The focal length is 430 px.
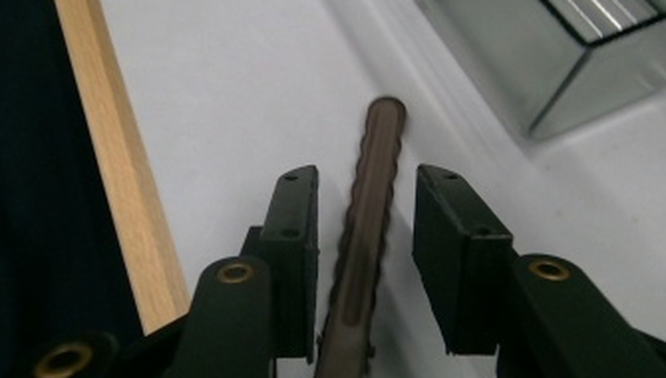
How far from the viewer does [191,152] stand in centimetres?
12.4

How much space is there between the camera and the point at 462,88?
129mm

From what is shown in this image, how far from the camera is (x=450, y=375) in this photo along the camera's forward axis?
99 mm

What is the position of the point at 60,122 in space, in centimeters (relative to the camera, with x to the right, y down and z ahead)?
(-13.7, -3.4, 21.5)

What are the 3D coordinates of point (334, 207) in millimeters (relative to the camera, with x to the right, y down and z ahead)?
(1, 5, 116)

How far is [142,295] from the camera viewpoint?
110 mm

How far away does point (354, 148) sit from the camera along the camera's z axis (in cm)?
12.2

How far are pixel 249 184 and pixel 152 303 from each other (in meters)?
0.04

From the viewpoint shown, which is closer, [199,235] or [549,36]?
[549,36]

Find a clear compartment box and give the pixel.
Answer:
(507,26)

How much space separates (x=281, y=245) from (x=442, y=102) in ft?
0.26

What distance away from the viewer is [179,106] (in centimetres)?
13.0

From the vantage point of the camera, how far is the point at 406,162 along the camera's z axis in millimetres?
120

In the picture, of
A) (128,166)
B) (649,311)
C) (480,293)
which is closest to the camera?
(480,293)

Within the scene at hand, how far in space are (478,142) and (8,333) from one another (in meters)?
0.19

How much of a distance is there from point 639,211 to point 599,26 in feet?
0.19

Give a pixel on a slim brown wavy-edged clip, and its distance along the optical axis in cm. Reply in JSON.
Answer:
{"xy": [362, 231], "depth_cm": 10.9}

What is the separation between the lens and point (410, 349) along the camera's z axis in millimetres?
102
